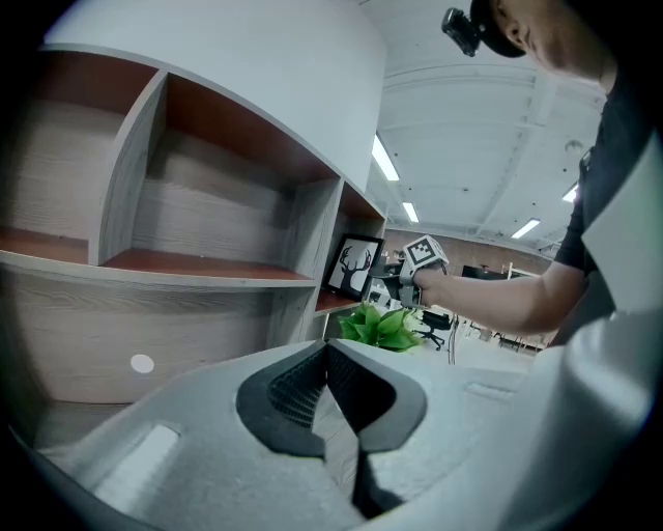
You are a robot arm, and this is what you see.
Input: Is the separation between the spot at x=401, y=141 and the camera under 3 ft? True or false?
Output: false
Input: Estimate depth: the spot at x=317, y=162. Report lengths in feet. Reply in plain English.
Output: I'd estimate 0.8 ft.
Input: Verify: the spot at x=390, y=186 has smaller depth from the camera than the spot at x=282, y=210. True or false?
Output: false
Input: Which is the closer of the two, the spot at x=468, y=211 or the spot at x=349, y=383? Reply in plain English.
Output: It's the spot at x=349, y=383.
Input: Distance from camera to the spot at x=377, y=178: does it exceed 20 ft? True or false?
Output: false
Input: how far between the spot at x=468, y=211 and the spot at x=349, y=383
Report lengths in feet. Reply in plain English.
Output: The distance is about 14.7 ft.
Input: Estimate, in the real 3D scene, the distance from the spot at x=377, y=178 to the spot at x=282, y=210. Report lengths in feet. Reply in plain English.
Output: That's roughly 10.7 ft.
